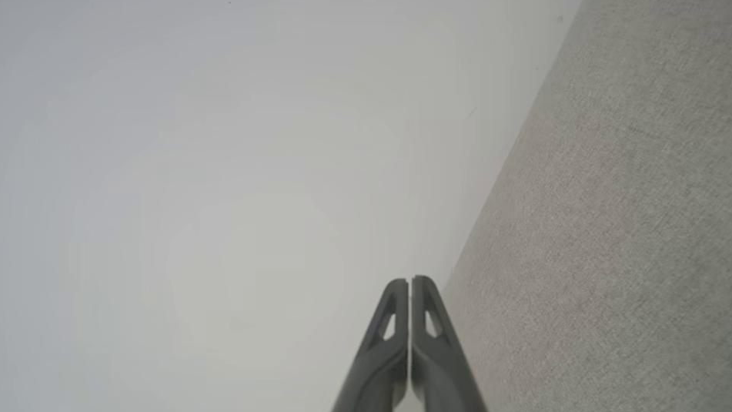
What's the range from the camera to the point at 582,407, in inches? 7.3
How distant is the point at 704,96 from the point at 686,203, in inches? 2.1
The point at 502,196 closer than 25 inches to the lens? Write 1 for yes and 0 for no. 1
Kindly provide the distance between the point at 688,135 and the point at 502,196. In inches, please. 7.7
